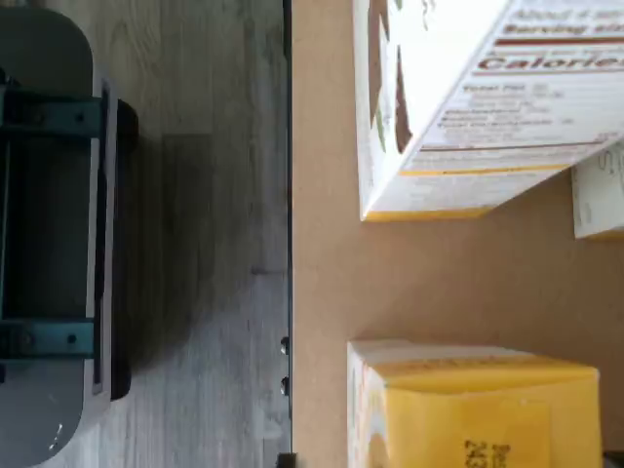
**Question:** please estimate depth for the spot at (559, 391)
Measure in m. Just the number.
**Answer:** 0.119

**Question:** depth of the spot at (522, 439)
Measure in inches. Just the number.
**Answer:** 4.6

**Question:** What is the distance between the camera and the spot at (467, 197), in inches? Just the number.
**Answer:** 8.2

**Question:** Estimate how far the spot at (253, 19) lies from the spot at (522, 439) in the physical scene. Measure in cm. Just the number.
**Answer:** 104.2

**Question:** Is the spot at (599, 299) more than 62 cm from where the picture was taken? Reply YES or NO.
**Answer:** NO

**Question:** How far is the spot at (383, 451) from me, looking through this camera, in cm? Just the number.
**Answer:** 12.6

